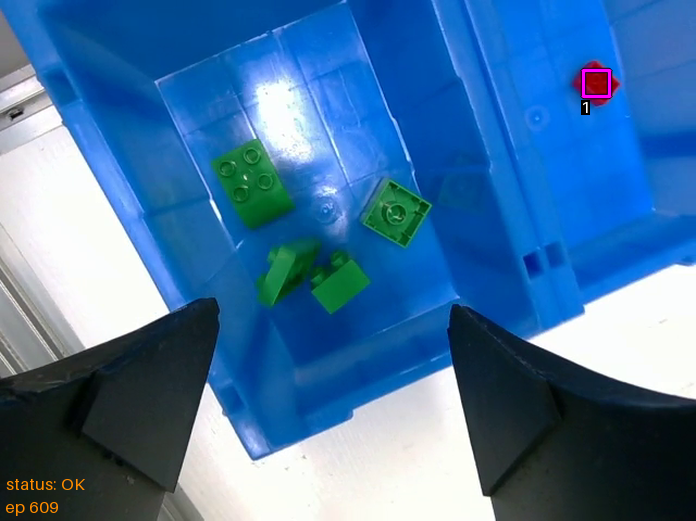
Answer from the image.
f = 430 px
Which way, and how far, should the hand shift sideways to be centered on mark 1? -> Right 0.163 meters.
